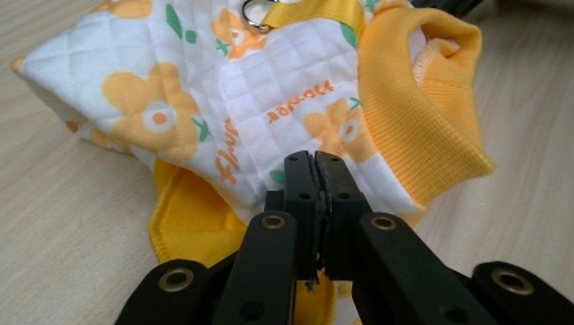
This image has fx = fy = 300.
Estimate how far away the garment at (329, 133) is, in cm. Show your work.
True size ~ 15.6 cm
Edge pixels: (75, 133), (479, 133)
Apparent size = 479 - 75 = 404 px
Distance = focal length * true size / apparent size = 300 * 15.6 / 404 = 11.6 cm
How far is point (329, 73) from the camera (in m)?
0.109
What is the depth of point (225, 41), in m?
0.128
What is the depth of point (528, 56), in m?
0.197
